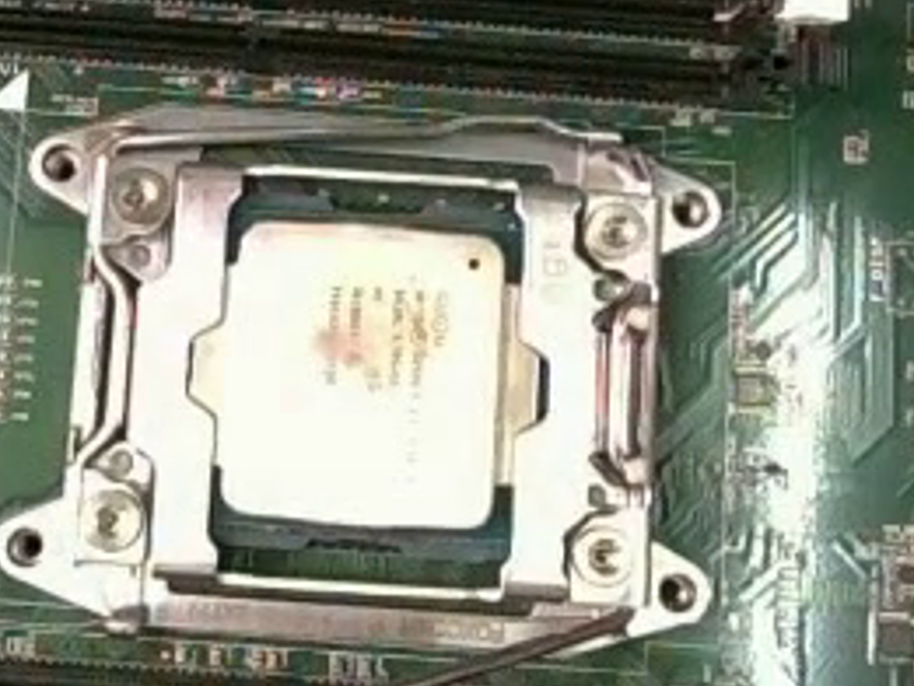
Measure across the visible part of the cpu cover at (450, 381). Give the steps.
Real size ≈ 8.3 cm
Endpoints: (75, 365), (656, 390)
Apparent size = √((656 − 75)² + (390 − 365)²) = 582 px
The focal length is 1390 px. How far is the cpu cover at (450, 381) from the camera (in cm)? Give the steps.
Depth = focal length × real size ÷ apparent size = 1390 × 8.3 ÷ 582 = 19.8 cm
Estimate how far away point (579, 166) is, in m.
0.206
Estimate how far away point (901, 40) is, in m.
0.213
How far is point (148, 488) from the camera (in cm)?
19.7
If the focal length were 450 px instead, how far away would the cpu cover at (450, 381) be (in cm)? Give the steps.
Depth = focal length × real size ÷ apparent size = 450 × 8.3 ÷ 582 = 6.4 cm
